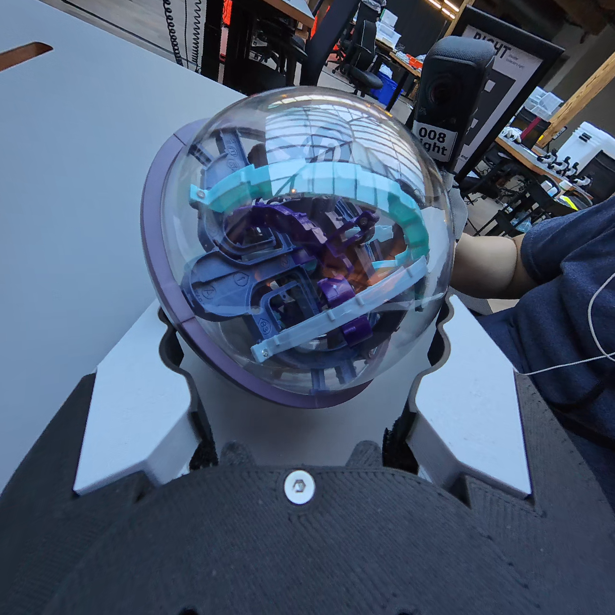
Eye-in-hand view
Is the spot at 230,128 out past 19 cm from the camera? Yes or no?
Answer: No.
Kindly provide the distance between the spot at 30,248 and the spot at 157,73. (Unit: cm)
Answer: Around 42.4 cm.
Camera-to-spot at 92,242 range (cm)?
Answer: Around 20.8 cm.
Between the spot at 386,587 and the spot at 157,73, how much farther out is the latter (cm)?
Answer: Around 38.9 cm.
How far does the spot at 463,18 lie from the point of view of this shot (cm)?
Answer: Around 62.5 cm.
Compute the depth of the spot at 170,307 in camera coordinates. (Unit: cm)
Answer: Around 9.4 cm.
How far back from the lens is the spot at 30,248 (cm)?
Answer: Around 18.7 cm.
